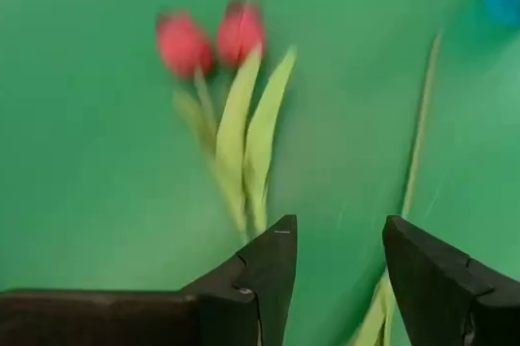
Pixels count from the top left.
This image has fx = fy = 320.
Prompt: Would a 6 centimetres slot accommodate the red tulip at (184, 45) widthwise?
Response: yes

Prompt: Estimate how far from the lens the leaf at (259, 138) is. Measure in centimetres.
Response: 22.2 centimetres

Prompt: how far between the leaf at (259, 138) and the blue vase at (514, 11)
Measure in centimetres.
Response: 22.7 centimetres

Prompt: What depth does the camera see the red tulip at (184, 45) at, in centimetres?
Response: 20.0 centimetres

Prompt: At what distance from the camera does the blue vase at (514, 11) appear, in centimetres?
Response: 24.8 centimetres

